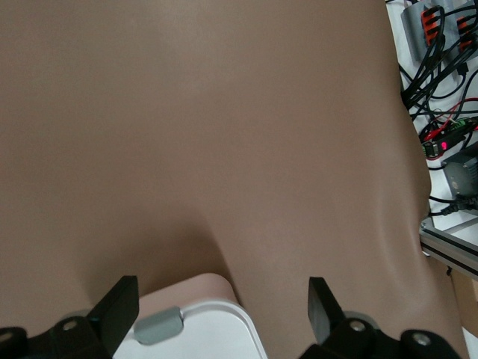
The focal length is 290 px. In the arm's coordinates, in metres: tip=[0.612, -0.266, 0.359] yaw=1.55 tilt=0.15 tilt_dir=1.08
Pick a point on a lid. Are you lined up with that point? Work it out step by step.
Lid: at (218, 329)
Going straight down, the gripper lands at: (208, 186)
Gap right in the picture ~ 0.004 m
Gap up in the picture ~ -0.175 m
Picture right, in the arm's axes = (cos(yaw), sin(yaw)) = (cos(1.55), sin(1.55)) = (0.021, 1.000)
Picture up, in the arm's axes = (-sin(yaw), cos(yaw)) = (-1.000, 0.021)
Move = gap right * picture right + gap up * picture up = 0.004 * (0.021, 1.000) + (-0.175) * (-1.000, 0.021) = (0.175, 0.000) m
Goal = tip + move = (0.612, -0.266) + (0.175, 0.000) = (0.787, -0.266) m
Distance to move = sqrt(0.175**2 + 0.000**2) = 0.175 m
Lined up (within 0.02 m)? 0.175 >= 0.02, so no
